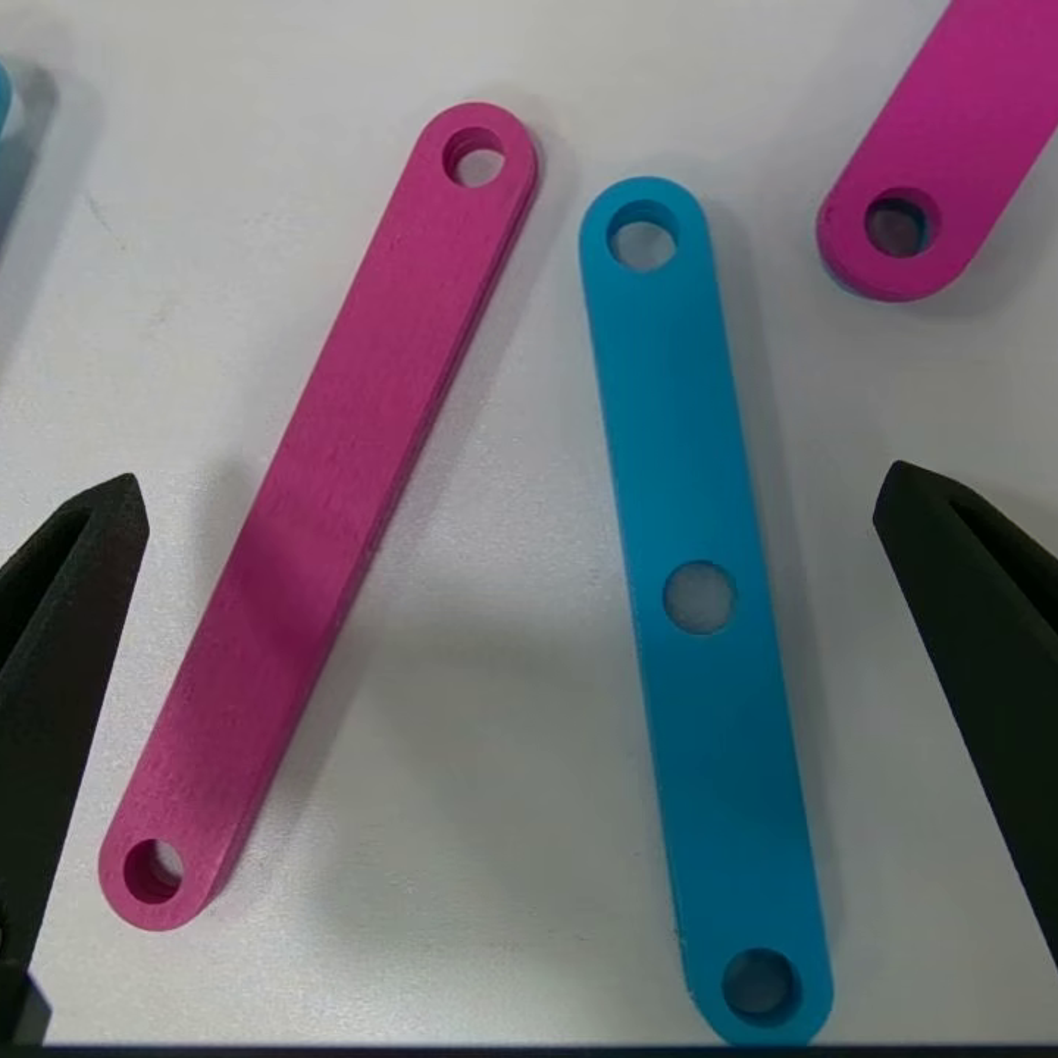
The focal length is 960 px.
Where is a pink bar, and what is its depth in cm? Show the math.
Position in the image: (447, 225)
Edge pixels: (135, 925), (500, 109)
Size in the image = √((500 − 135)² + (925 − 109)²) = 894 px
Physical size ≈ 12.7 cm
Depth = focal length × physical size / size in the image = 960 × 12.7 / 894 = 13.6 cm
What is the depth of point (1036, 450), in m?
0.128
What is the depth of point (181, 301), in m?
0.150
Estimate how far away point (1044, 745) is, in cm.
8.9
